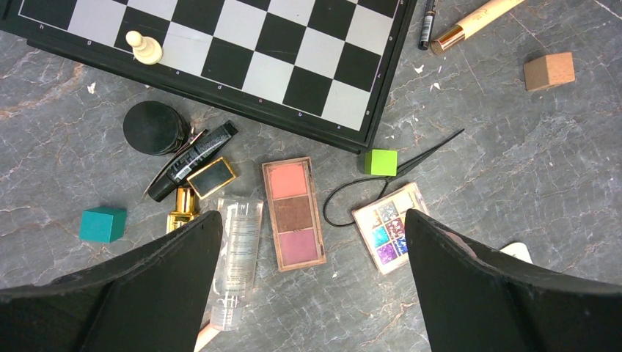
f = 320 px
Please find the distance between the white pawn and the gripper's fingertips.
roughly 7.8 inches

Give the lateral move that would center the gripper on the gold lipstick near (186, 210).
left by 4.5 inches

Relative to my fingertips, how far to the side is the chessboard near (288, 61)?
left by 0.8 inches

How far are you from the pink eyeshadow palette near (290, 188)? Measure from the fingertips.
roughly 6.3 inches

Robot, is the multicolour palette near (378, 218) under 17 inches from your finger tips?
yes

